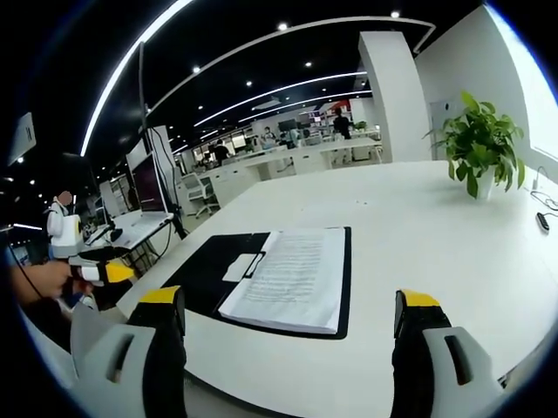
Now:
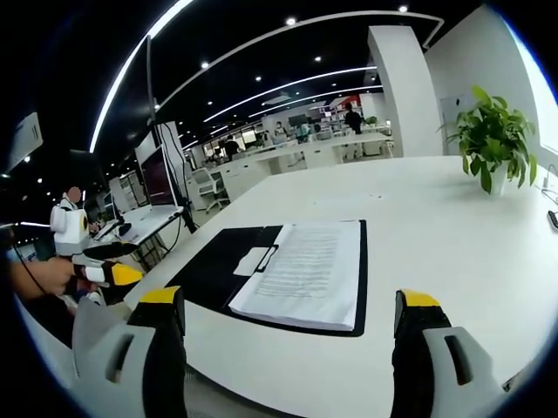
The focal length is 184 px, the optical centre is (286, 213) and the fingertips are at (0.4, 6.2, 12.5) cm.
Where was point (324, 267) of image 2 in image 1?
[309, 273]
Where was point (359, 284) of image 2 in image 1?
[343, 289]
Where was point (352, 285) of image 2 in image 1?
[336, 290]
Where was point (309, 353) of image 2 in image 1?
[295, 355]
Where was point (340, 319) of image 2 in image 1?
[323, 323]
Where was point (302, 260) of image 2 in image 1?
[287, 267]
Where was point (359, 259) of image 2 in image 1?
[343, 264]
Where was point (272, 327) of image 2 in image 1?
[260, 331]
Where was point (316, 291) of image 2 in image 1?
[301, 296]
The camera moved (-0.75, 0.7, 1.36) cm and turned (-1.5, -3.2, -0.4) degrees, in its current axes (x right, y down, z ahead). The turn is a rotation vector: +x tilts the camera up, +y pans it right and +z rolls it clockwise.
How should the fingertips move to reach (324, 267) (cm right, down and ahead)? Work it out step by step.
Same point in image 1: (309, 273)
Lens distortion: small
Without the rotation = (309, 273) rotated by (1.5, 3.2, 0.4) degrees = (319, 268)
Disparity in x = 319 - 324 = -5 px, too small to triangulate
Estimated depth ≈ 32.7 cm
Right of the camera ≈ 7.1 cm
Down from the camera ≈ 10.2 cm
Offset = (right, down, depth) - fingertips = (7.1, 10.2, 32.7) - (0.4, 6.2, 12.5) = (6.7, 4.0, 20.2) cm
Would the fingertips close on that exact spot? no
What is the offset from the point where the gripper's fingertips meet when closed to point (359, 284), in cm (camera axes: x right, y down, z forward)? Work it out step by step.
Same point in image 1: (343, 289)
Lens distortion: too large to triangulate
Estimated depth ≈ 28.0 cm
Right of the camera ≈ 12.4 cm
Down from the camera ≈ 12.2 cm
Offset = (right, down, depth) - fingertips = (12.4, 12.2, 28.0) - (0.4, 6.2, 12.5) = (12.0, 6.0, 15.5) cm
Would the fingertips close on that exact spot? no
